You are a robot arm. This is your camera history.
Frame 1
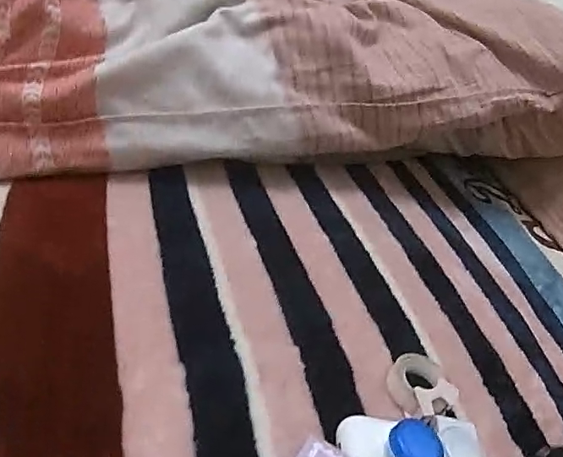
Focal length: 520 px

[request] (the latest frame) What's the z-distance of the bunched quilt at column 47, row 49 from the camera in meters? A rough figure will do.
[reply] 0.36 m
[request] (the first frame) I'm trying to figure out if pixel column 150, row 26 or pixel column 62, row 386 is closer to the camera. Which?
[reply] pixel column 62, row 386
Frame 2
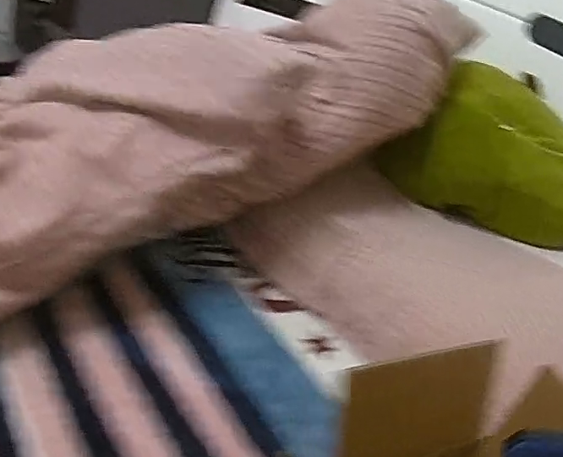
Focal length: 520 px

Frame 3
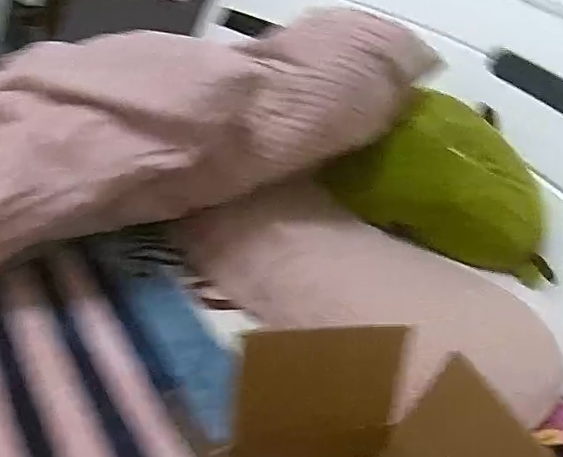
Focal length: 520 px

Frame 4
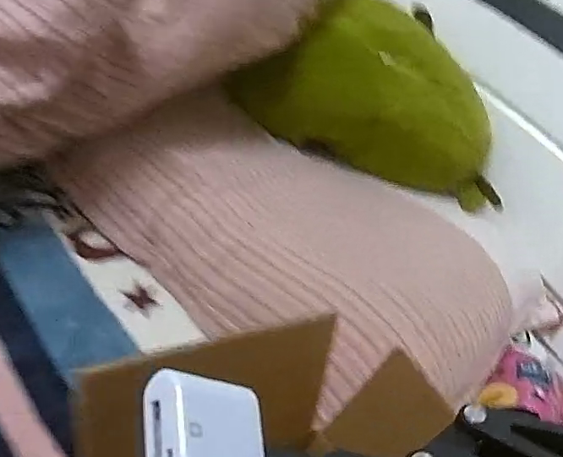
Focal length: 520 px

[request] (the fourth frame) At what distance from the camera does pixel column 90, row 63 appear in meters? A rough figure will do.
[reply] 0.43 m
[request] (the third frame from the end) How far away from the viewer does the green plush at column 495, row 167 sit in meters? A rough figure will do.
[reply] 0.62 m
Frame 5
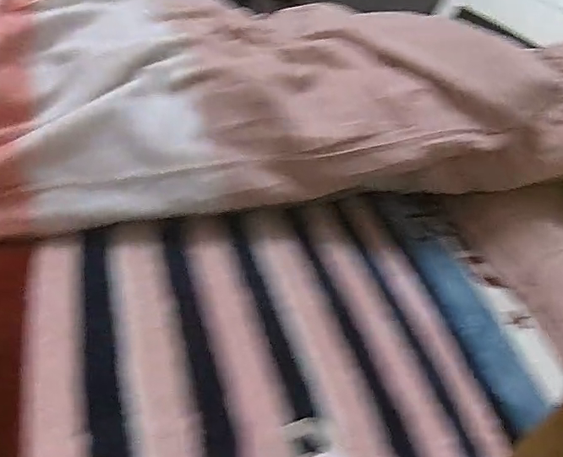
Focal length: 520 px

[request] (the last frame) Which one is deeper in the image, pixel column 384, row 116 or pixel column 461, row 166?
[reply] pixel column 461, row 166
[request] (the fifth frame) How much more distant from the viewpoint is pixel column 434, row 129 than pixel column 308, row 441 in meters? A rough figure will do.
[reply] 0.21 m
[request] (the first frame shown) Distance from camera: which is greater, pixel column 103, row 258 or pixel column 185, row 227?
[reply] pixel column 185, row 227
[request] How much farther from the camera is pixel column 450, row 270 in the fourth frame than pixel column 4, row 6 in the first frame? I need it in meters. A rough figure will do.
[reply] 0.15 m
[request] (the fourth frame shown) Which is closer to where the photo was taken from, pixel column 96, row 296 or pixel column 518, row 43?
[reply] pixel column 96, row 296
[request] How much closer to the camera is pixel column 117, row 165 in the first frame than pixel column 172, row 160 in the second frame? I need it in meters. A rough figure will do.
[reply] 0.08 m
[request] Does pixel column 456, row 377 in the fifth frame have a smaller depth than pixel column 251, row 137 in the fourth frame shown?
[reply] yes
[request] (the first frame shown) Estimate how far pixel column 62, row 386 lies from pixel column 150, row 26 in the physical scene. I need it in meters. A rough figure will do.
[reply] 0.31 m
